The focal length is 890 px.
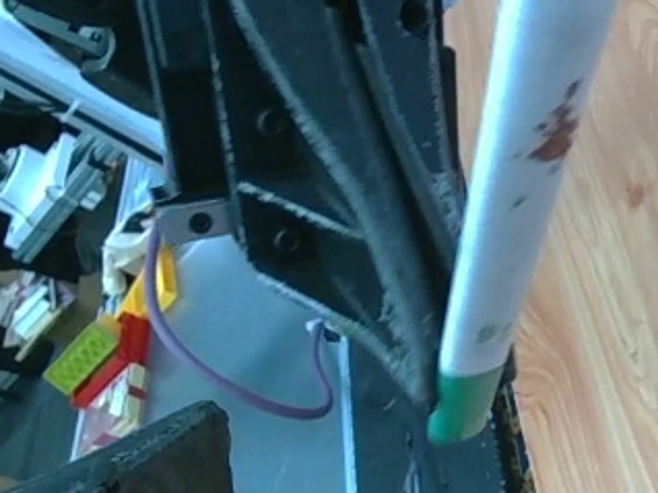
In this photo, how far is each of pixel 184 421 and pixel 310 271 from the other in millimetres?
88

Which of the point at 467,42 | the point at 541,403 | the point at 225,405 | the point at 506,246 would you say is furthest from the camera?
the point at 225,405

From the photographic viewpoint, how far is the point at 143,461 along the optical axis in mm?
121

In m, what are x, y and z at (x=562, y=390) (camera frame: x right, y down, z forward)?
(0.126, 0.078, 0.463)

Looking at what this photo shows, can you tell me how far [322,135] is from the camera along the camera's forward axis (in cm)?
18.4

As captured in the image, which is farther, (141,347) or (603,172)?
(141,347)

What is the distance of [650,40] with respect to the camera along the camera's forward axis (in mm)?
537

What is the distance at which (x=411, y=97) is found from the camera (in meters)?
0.189

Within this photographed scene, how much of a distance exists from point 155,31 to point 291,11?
40mm

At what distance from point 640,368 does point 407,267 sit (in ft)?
0.965

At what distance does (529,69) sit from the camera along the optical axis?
0.102 metres

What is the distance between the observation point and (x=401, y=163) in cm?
18.6

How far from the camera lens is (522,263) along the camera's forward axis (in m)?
0.133

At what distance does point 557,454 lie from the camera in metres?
0.445

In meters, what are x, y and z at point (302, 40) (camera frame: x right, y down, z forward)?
(-0.004, -0.042, 0.190)

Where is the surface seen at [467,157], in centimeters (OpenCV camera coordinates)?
(10.2, -6.5, 64.9)

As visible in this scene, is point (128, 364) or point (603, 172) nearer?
point (603, 172)

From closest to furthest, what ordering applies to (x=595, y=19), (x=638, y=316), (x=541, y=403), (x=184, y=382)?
1. (x=595, y=19)
2. (x=638, y=316)
3. (x=541, y=403)
4. (x=184, y=382)

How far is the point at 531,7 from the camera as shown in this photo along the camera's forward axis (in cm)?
9.6

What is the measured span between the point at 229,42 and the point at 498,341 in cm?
9.6

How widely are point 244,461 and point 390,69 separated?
56.6 cm

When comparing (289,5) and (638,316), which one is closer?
(289,5)

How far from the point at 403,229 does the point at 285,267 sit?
0.056 meters
